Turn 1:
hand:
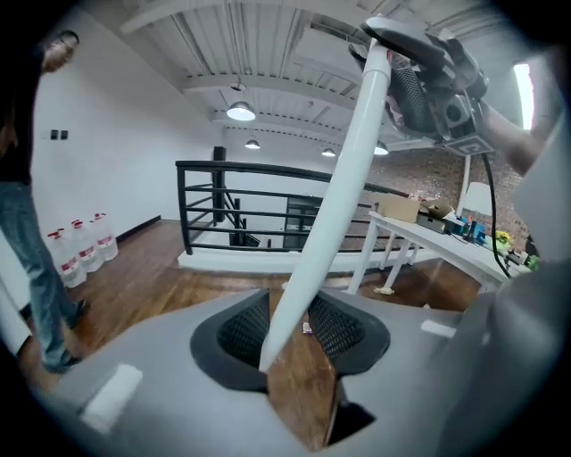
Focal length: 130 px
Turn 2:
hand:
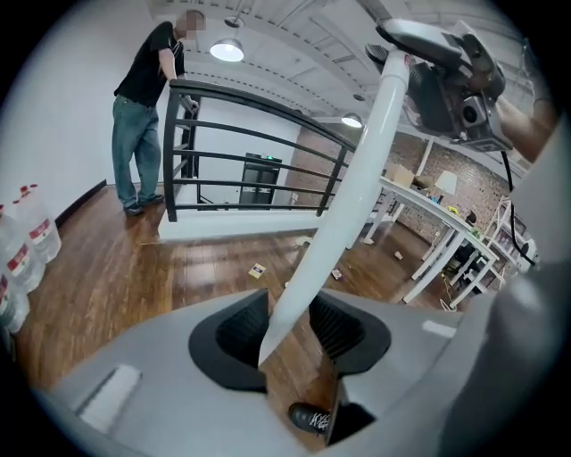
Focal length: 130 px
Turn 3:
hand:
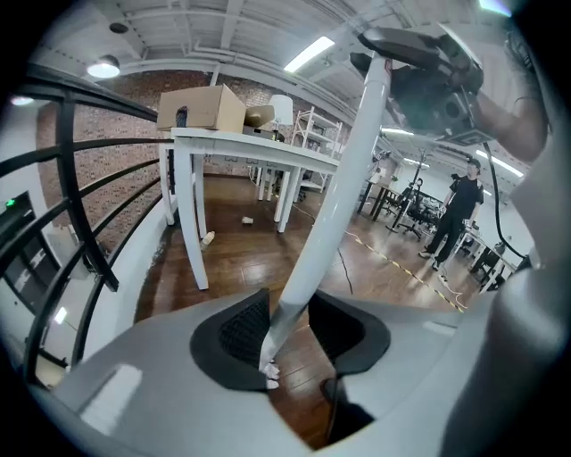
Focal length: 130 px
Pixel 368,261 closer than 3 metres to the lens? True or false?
True.

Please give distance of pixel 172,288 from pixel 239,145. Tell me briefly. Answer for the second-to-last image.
Just about 6.00 metres.

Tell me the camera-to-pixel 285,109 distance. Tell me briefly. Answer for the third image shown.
It's about 0.74 metres away.

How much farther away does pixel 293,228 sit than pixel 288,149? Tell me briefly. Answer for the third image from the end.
About 1.73 metres further away.

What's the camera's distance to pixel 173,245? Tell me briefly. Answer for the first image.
I'd estimate 1.41 metres.

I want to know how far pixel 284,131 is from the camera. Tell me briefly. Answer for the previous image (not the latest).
About 5.73 metres from the camera.

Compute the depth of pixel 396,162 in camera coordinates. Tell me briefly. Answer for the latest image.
Pixel 396,162 sits about 5.03 metres away.

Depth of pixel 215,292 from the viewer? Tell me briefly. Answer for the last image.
Around 0.66 metres.

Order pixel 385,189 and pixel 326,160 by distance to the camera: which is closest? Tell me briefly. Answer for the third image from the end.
Pixel 385,189 is in front.

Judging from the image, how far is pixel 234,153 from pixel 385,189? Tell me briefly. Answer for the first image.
Around 6.05 metres, point to point.

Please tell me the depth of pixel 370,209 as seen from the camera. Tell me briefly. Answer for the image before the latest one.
That's 1.10 metres.

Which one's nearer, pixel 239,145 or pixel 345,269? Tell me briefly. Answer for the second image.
Pixel 345,269 sits closer.

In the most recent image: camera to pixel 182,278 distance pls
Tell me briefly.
0.67 metres.

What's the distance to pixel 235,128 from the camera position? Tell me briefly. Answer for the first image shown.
Close to 5.05 metres.

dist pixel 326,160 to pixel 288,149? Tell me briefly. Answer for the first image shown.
Around 1.96 metres.

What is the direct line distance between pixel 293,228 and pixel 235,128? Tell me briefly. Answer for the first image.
My estimate is 5.75 metres.

